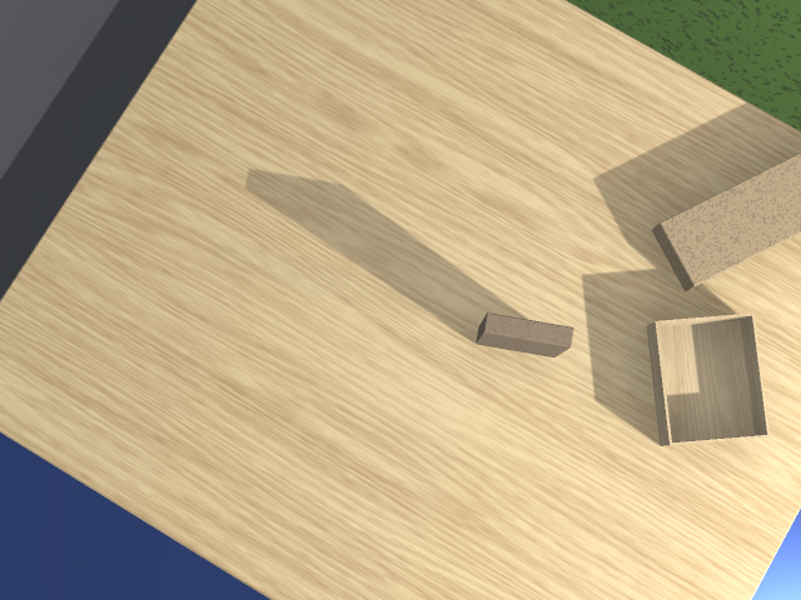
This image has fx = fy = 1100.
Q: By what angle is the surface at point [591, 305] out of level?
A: 0°
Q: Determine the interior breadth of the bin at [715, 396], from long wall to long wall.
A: 8.5 cm
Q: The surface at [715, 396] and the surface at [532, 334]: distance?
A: 21.1 cm
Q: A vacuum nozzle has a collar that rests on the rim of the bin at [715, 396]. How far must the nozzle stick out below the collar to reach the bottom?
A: 3.4 cm
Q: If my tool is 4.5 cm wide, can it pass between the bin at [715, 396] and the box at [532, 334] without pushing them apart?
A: yes
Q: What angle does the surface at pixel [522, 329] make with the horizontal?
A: 0°
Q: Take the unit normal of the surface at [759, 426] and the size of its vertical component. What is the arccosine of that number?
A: 88°
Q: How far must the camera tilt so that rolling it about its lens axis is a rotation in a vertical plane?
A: 82°
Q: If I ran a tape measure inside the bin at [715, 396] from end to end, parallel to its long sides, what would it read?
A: 10.6 cm
